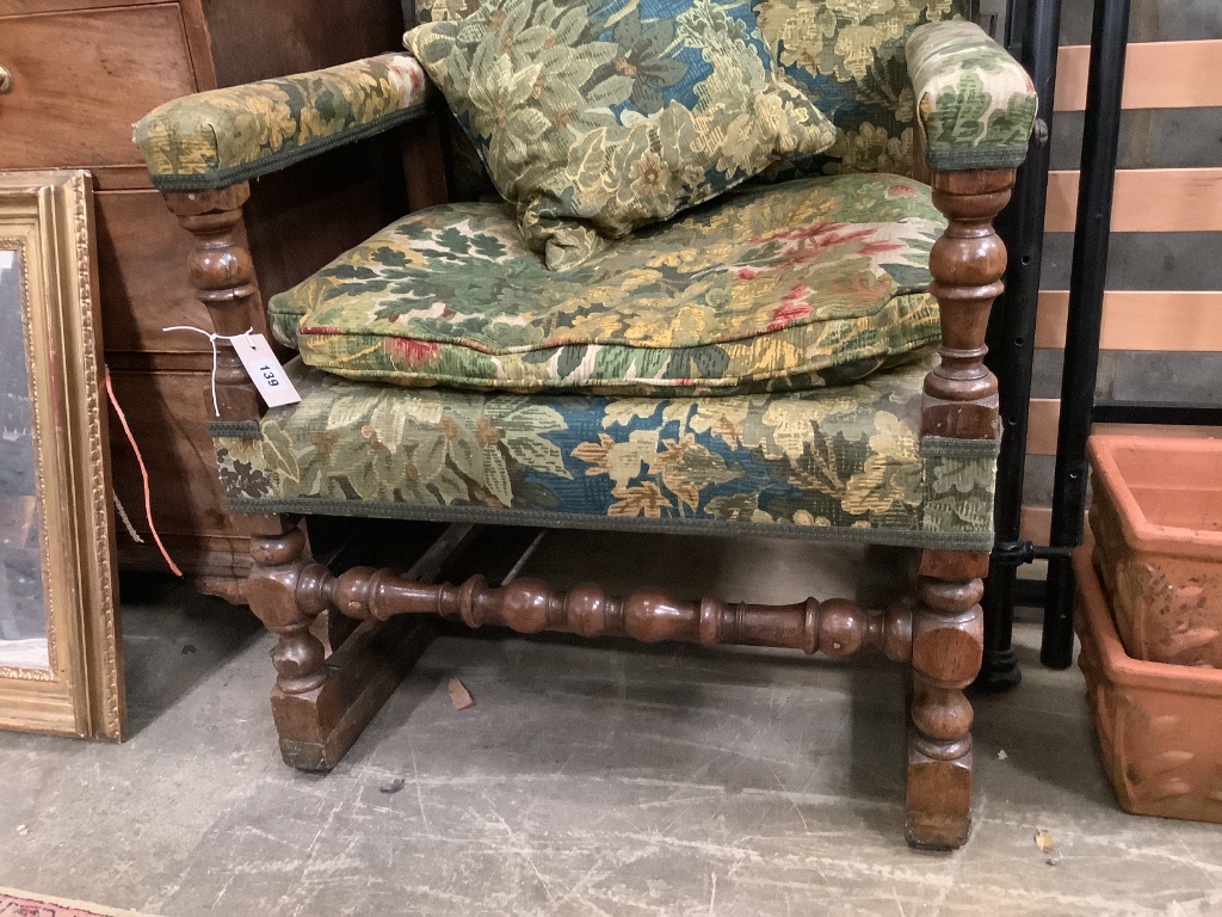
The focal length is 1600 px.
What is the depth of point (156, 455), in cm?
156.3
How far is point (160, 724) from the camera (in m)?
1.544
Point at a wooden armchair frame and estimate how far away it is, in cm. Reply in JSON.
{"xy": [648, 616], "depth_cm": 131.9}
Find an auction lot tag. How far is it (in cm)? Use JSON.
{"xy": [264, 369], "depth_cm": 131.3}
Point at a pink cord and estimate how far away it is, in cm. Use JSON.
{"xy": [144, 475], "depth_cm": 154.4}
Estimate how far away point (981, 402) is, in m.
1.173
